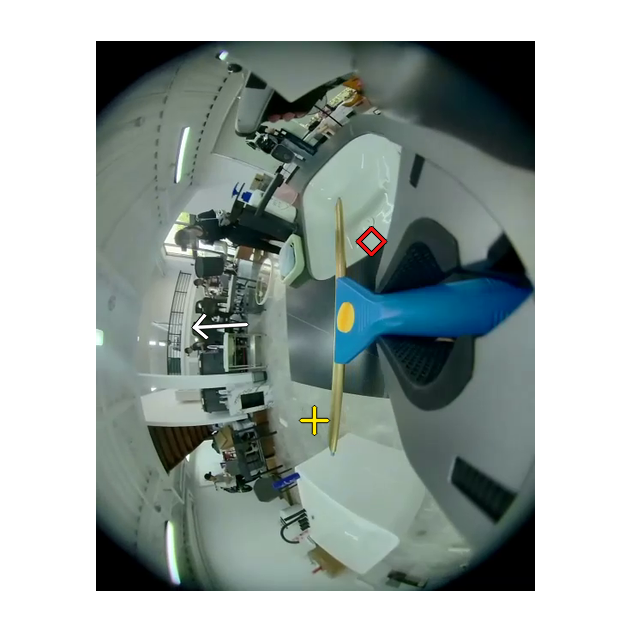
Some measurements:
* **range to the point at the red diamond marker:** 0.18 meters.
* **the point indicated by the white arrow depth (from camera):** 2.26 meters.
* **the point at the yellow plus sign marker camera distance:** 1.40 meters.
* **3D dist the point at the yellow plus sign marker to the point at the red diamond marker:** 1.88 meters.
